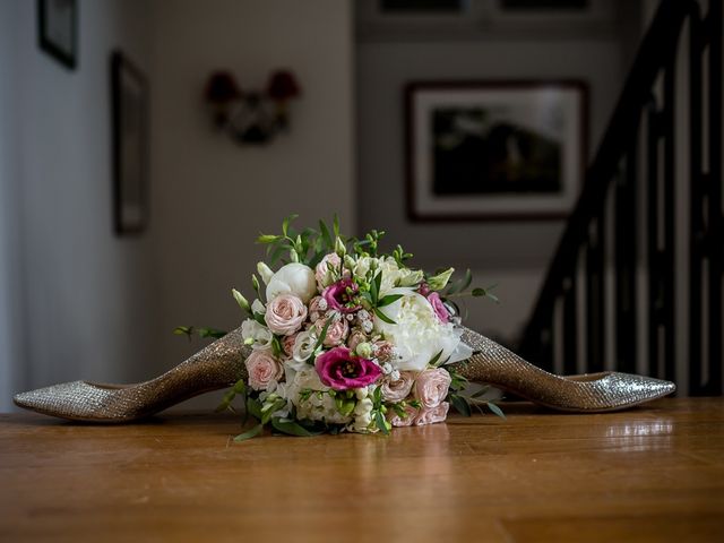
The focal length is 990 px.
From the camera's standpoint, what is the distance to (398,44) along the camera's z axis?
6199 millimetres

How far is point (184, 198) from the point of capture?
525cm

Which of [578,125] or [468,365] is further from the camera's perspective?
[578,125]

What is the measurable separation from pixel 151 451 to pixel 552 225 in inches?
205

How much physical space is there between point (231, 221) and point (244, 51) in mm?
901

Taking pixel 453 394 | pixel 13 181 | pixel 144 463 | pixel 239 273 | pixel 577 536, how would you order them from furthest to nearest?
pixel 239 273, pixel 13 181, pixel 453 394, pixel 144 463, pixel 577 536

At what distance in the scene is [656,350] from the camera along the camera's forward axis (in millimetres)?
2402

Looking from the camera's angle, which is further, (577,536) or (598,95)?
(598,95)

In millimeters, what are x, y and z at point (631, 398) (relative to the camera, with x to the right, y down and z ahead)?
(418, 197, 1541)

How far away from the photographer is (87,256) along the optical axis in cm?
372

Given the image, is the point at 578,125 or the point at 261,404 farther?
the point at 578,125

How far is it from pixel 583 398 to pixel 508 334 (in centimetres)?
455

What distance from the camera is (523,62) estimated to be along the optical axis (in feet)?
20.4

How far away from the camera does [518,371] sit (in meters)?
1.51

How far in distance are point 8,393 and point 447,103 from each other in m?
3.99

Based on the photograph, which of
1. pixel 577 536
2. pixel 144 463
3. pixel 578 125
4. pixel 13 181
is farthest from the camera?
pixel 578 125

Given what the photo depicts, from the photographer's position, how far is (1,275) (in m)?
2.73

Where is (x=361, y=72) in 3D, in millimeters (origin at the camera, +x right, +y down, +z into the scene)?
(-3, -1228, 6152)

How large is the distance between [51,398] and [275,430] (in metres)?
0.36

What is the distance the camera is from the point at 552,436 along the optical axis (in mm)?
1362

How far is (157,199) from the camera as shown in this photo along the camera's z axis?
5.25m

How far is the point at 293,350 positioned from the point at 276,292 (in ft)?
0.30

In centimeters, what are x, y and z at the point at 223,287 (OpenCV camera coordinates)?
(-73, 9, 527)
